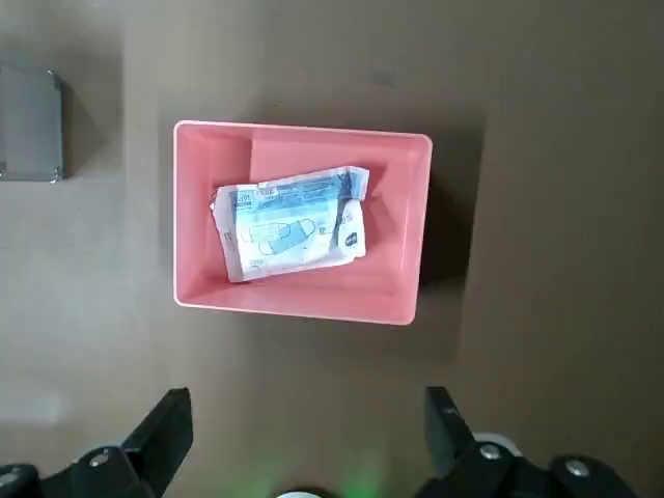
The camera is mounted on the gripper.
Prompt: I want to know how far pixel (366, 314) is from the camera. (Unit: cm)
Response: That's 53.2 cm.

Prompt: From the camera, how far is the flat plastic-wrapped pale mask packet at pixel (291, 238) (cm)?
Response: Somewhere near 58.8 cm.

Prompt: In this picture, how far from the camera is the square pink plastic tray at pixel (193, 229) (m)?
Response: It's 0.563 m away.

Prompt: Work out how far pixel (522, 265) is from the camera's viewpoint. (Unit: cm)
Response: That's 59.7 cm.

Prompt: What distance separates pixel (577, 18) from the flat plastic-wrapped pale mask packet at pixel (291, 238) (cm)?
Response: About 49.2 cm.

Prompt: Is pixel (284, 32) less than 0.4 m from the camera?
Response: No.

